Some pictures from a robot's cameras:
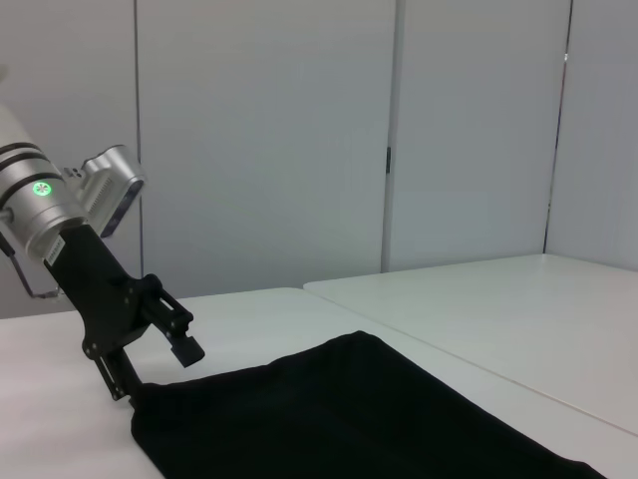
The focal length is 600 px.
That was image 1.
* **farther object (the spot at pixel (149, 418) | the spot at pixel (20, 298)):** The spot at pixel (20, 298)
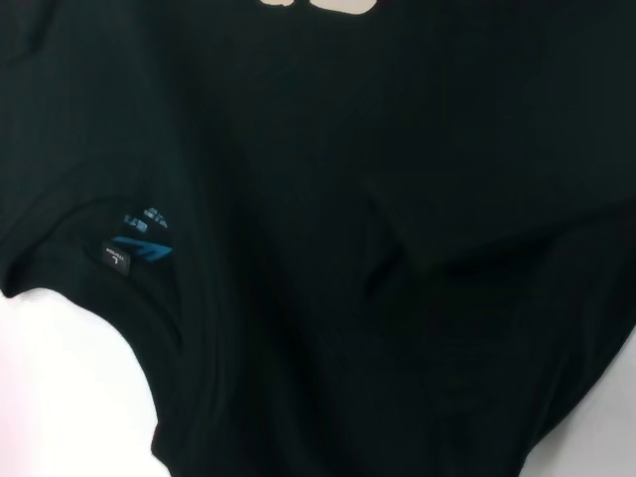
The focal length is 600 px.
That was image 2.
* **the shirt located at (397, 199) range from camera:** 22.6 cm
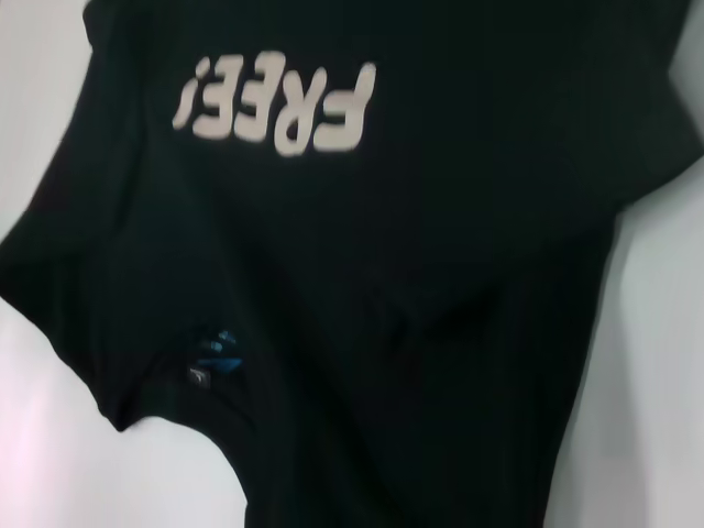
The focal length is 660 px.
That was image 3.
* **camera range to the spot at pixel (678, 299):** 23.4 cm
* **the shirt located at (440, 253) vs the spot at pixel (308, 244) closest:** The shirt located at (440, 253)
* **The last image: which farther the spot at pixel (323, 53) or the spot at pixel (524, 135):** The spot at pixel (323, 53)
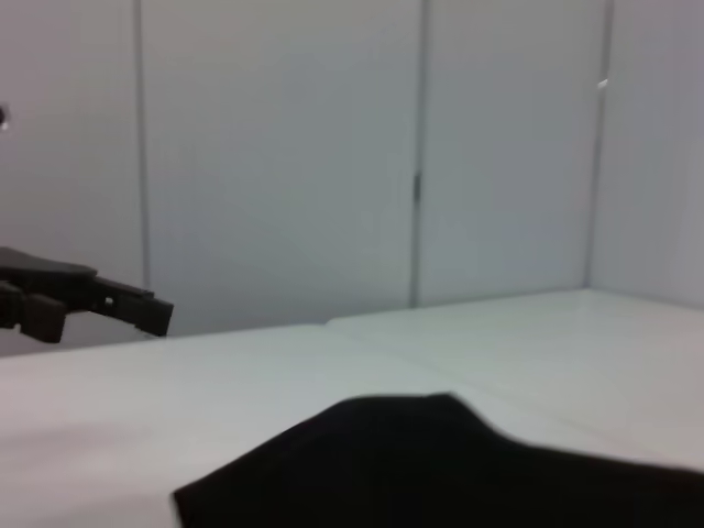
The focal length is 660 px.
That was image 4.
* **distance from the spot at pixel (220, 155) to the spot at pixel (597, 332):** 54.7 cm
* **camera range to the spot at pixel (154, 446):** 49.0 cm
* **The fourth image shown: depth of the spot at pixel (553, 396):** 62.3 cm
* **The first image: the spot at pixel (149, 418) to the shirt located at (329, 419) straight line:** 13.8 cm
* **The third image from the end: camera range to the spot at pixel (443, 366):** 21.0 cm
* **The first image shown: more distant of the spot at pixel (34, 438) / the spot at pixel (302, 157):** The spot at pixel (302, 157)
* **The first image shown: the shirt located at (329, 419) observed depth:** 47.2 cm
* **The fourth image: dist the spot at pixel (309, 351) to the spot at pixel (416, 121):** 42.7 cm
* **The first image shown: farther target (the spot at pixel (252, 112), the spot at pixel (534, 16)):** The spot at pixel (534, 16)
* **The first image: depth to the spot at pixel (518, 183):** 116.4 cm
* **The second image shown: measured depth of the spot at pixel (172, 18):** 30.4 cm
